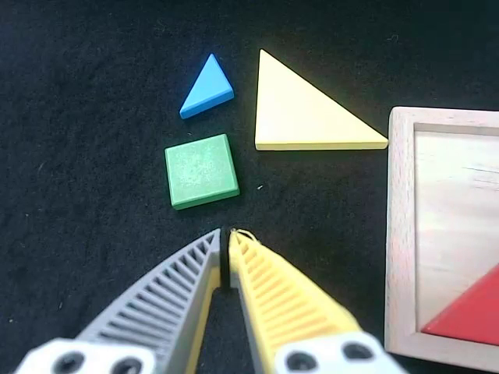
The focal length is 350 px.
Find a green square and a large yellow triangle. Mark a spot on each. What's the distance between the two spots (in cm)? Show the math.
Green square: at (202, 170), depth ≈ 18.5 cm
Large yellow triangle: at (300, 117), depth ≈ 19.4 cm
Difference across the image ≈ 6.0 cm
Depth difference = 19.4 - 18.5 = 0.9 cm
Distance = √(difference across the image² + depth difference²) = √(6.0² + 0.9²) = 6.1 cm
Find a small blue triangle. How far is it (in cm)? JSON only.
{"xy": [207, 87], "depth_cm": 20.9}
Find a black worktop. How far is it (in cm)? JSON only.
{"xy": [79, 79], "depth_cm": 23.4}
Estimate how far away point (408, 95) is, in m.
0.195
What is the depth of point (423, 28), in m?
0.213
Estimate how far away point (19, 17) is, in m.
0.269
